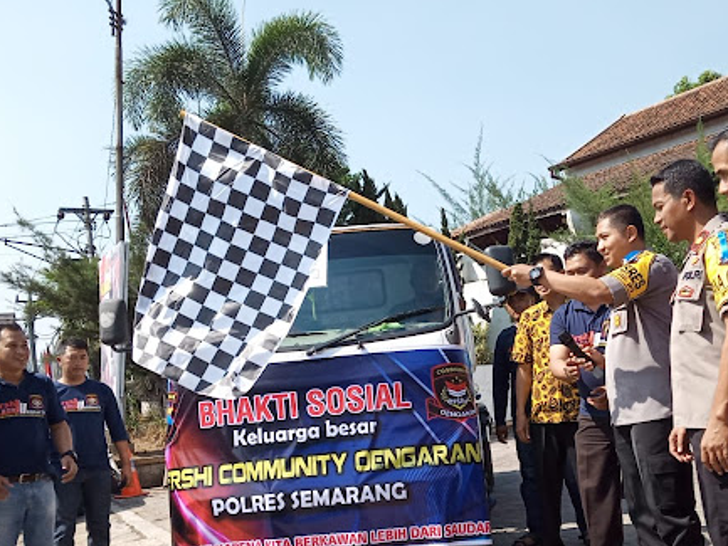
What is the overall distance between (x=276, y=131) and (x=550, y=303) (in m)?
14.6

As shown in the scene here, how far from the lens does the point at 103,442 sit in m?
6.46

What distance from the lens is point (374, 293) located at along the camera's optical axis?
5868mm

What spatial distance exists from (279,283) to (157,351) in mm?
796

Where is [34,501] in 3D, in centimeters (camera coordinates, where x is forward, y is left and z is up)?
(542, 200, -139)

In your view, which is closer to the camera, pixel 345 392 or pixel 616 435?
pixel 616 435

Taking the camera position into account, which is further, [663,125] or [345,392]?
[663,125]

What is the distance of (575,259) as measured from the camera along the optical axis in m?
5.03

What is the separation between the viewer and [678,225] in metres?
3.61

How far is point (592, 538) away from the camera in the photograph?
15.0 ft

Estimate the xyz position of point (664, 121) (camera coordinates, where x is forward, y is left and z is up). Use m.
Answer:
(24.07, -8.43, 4.24)

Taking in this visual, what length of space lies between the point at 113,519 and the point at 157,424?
7.65 metres

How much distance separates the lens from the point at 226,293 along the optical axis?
509cm

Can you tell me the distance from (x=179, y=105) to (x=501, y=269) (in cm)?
1618

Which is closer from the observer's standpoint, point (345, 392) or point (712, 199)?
point (712, 199)

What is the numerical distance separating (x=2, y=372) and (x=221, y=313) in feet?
5.22

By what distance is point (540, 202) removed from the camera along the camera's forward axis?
2345 centimetres

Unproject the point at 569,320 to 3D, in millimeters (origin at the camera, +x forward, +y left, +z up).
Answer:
(5218, -1237, -284)

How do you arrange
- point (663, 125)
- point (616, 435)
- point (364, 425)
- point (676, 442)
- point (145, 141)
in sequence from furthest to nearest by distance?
1. point (663, 125)
2. point (145, 141)
3. point (364, 425)
4. point (616, 435)
5. point (676, 442)

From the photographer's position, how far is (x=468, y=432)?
517cm

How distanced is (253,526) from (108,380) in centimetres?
773

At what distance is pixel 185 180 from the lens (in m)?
5.15

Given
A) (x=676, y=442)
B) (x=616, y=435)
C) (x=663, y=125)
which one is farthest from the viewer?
(x=663, y=125)
